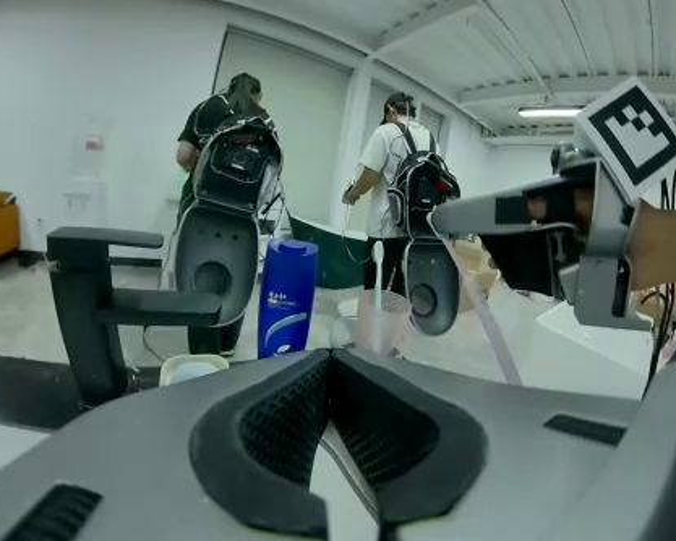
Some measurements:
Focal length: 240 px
Measured from the camera, the pink cup at [380, 321] is 34 cm away.
Pixel [281, 25] and the blue bottle at [286, 297] are 311 cm apart.
From where the picture was taken, pixel [524, 208] is about 14 cm away.
A string stretched from pixel [138, 206] to the pink cup at [380, 321] would measure 253 cm.
Measured from the camera, pixel [359, 28] is 194 cm away.
